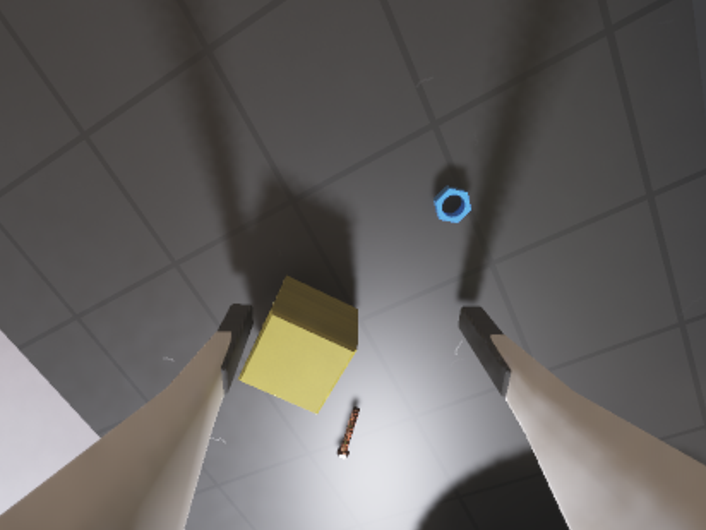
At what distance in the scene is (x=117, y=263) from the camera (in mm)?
142

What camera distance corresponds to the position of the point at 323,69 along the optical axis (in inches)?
4.72

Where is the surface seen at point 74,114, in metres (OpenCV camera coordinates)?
(-0.088, -0.047, 0.124)

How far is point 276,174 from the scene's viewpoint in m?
0.130

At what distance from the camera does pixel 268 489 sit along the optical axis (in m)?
0.180

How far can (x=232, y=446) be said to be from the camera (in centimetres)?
17.1

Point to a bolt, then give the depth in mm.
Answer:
(348, 434), 163 mm

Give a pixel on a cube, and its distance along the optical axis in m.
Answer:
(302, 345), 0.120 m

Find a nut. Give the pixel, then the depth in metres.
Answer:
(460,211), 0.131 metres

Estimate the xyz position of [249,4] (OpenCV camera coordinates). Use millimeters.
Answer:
(-29, -71, 114)

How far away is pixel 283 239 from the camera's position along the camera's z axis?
0.138m

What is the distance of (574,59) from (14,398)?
0.601 m

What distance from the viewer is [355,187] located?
13.2 centimetres

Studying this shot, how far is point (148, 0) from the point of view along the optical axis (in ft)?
0.374
